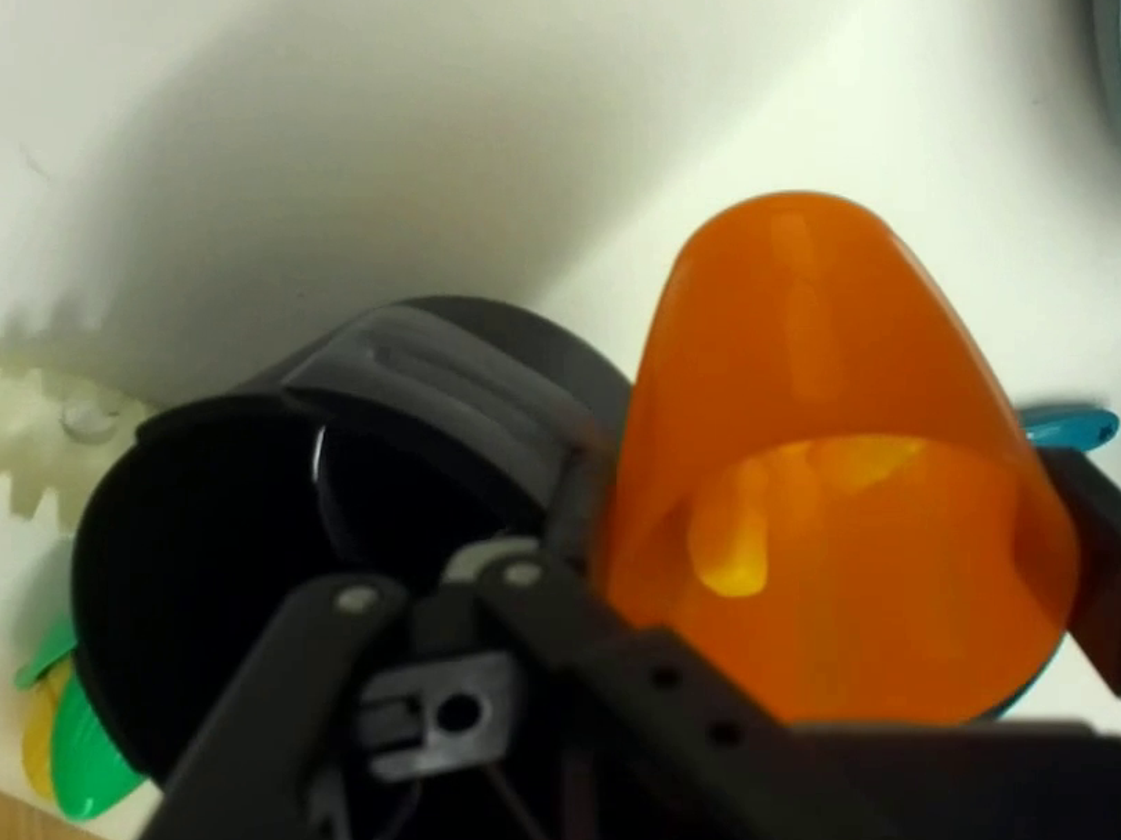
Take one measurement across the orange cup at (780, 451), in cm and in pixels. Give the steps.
Actual size ≈ 6.4 cm
Edge pixels: (628, 417), (1062, 516)
Apparent size = √((1062 − 628)² + (516 − 417)²) = 445 px
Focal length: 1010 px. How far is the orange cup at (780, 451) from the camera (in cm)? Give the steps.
Depth = focal length × actual size ÷ apparent size = 1010 × 6.4 ÷ 445 = 14.5 cm
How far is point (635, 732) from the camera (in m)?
0.09
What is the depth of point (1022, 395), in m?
0.34
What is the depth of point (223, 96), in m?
0.22
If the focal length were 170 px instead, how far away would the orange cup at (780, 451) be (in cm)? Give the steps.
Depth = focal length × actual size ÷ apparent size = 170 × 6.4 ÷ 445 = 2.4 cm
